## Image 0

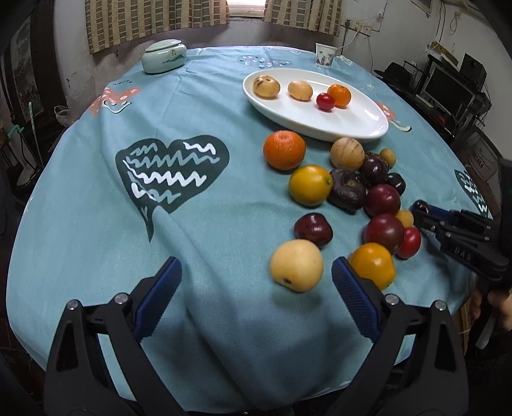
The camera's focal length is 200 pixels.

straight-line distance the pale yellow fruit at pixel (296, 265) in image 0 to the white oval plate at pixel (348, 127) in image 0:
0.26 meters
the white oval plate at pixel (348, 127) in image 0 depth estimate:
0.28 meters
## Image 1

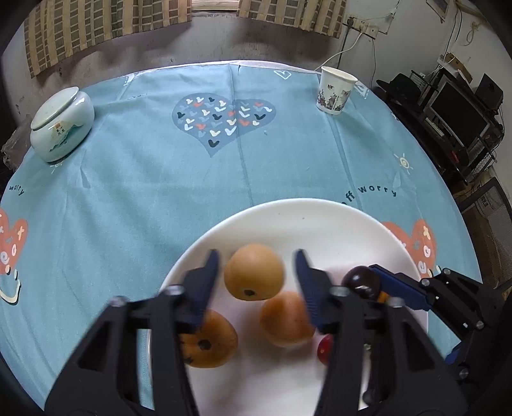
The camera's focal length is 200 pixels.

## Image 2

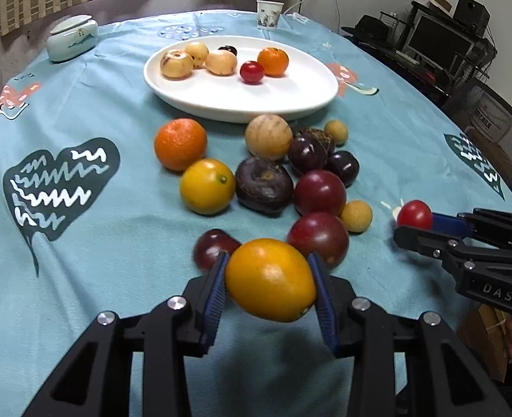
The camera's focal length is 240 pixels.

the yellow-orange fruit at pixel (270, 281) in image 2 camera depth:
0.09 meters
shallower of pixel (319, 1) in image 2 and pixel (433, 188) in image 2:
pixel (433, 188) in image 2
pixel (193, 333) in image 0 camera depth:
0.11 meters
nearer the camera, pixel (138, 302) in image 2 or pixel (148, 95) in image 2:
pixel (138, 302) in image 2
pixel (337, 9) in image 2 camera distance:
1.02 meters
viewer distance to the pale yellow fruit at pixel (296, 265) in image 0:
0.12 meters
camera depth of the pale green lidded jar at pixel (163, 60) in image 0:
0.38 meters
